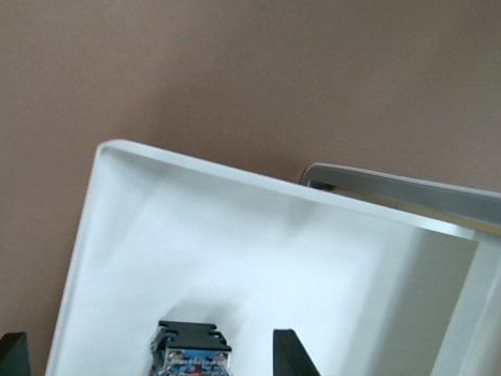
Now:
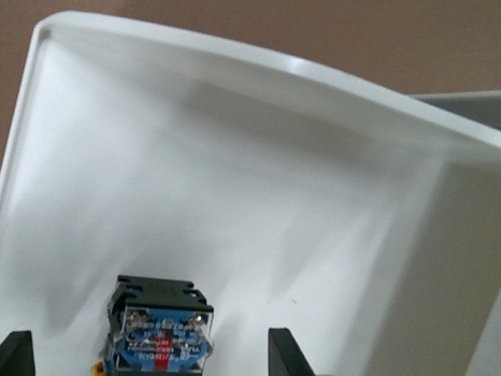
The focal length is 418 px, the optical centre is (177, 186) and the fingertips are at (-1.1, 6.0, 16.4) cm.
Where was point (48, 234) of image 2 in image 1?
[109, 291]
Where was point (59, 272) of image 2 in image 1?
[115, 320]
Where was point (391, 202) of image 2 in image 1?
[372, 265]
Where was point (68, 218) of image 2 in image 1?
[122, 280]
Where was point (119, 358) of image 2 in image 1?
out of view
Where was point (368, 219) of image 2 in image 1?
[354, 278]
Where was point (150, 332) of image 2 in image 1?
[185, 367]
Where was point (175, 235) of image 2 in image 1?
[203, 291]
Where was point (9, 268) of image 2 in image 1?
[78, 319]
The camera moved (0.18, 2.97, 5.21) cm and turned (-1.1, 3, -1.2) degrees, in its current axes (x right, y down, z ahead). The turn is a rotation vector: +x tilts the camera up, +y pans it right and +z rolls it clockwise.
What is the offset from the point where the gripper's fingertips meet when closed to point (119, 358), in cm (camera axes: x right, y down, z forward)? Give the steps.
Same point in image 1: out of view, so can't triangulate
Depth by eye ≈ 15.0 cm
Right of the camera = (x - centre x) × depth / focal length = (119 - 177) × 15.0 / 418 = -2.1 cm
Down from the camera = (y - centre y) × depth / focal length = (358 - 186) × 15.0 / 418 = 6.2 cm
From the fingertips = (right, down, depth) - fingertips = (-2.1, 6.2, 15.0) - (-1.1, 6.0, 16.4) = (-1.0, 0.2, -1.4) cm
Is that point where the fingertips would close? yes
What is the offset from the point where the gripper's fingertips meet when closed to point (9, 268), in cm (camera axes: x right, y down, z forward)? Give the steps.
Same point in image 1: (78, 319)
Lens distortion: small
Without the rotation = (78, 319) rotated by (1.1, -3, 1.2) degrees = (53, 310)
Parallax in x = 53 - 9 = 44 px
Pixels from centre = 53 - 177 = -124 px
Depth = (focal length × move right - pixels from centre × move ahead) / parallax = (418 × 0.18 - (-124) × 5.21) / 44 = (75.24 - (-646.04)) / 44 = 721.28 / 44 = 16.4 cm
Right of the camera = (x - centre x) × depth / focal length = (9 - 177) × 16.4 / 418 = -6.6 cm
Down from the camera = (y - centre y) × depth / focal length = (268 - 186) × 16.4 / 418 = 3.2 cm
From the fingertips = (right, down, depth) - fingertips = (-6.6, 3.2, 16.4) - (-1.1, 6.0, 16.4) = (-5.5, -2.8, 0.0) cm
Is that point where the fingertips would close? no
